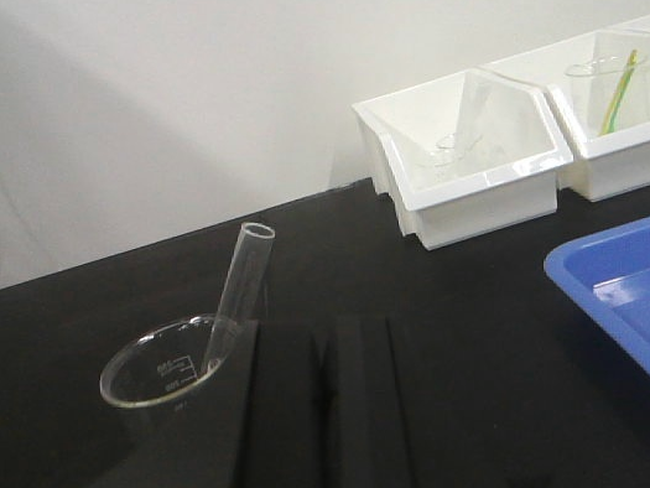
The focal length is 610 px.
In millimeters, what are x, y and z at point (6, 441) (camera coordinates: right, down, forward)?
(-251, 155, 495)

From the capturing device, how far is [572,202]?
1.923 ft

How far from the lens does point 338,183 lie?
2.709ft

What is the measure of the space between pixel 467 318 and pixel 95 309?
418 millimetres

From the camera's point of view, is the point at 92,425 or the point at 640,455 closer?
the point at 640,455

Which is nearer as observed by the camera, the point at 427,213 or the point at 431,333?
the point at 431,333

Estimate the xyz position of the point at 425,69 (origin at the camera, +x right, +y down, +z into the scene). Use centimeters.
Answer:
(13.0, -22.5, 78.0)

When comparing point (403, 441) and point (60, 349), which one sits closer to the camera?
point (403, 441)

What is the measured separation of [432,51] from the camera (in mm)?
771

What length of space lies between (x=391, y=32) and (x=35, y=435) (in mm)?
583

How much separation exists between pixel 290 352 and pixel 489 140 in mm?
605

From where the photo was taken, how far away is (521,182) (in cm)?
55.1

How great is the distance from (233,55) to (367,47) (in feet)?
0.553

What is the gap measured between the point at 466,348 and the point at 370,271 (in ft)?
0.520

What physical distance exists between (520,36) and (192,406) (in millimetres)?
795

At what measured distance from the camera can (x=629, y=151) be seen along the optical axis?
54.8 centimetres

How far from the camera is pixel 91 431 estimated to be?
0.476 meters

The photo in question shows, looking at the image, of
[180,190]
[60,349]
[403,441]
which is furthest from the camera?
[180,190]

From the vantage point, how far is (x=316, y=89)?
2.542ft

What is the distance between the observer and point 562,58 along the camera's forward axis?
725mm

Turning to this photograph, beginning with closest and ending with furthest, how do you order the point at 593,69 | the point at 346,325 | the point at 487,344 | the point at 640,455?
the point at 346,325 < the point at 640,455 < the point at 487,344 < the point at 593,69

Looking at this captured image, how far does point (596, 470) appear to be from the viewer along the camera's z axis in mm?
321

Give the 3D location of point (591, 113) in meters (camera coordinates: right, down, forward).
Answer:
(0.268, -0.132, 0.614)
